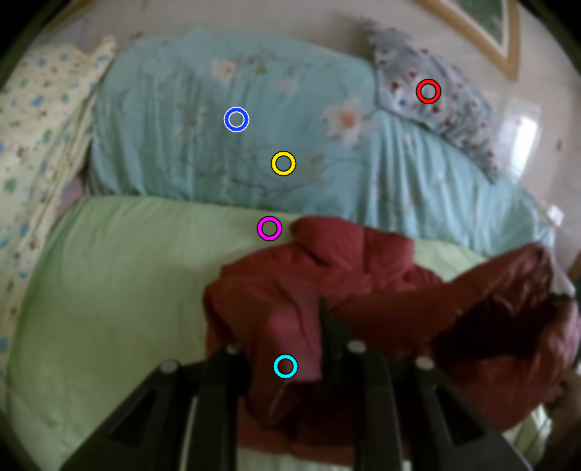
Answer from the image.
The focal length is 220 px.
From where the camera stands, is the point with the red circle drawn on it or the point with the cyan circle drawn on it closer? the point with the cyan circle drawn on it
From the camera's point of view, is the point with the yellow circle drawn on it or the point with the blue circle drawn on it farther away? the point with the yellow circle drawn on it
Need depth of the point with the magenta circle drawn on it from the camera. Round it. 45 cm
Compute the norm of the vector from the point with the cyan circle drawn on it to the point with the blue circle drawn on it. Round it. 41 cm
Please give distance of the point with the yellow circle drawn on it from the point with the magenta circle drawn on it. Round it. 13 cm
